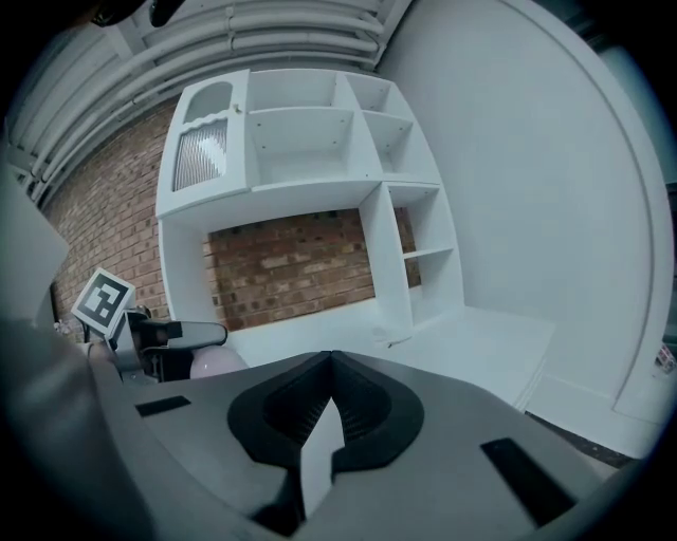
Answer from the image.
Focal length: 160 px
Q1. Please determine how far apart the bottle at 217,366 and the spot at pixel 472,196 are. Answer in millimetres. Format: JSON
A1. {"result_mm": 822}

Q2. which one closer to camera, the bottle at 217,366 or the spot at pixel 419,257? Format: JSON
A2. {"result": "bottle at 217,366"}

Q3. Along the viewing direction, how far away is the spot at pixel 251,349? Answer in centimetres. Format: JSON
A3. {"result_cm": 55.5}

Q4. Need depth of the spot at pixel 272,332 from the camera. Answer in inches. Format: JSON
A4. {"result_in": 24.8}

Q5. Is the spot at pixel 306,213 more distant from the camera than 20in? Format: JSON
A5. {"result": true}

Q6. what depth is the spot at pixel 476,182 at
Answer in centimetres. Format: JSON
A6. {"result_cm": 43.5}

